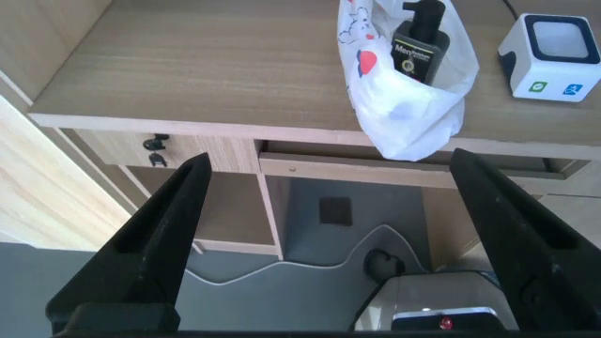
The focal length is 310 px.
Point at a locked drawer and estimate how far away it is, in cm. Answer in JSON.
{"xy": [153, 144], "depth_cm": 45.9}
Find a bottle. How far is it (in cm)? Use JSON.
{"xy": [420, 42], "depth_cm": 35.7}
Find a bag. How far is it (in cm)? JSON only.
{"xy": [409, 112], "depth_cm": 32.7}
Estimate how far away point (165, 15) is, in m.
0.562
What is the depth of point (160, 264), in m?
0.088
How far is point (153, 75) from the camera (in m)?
0.474
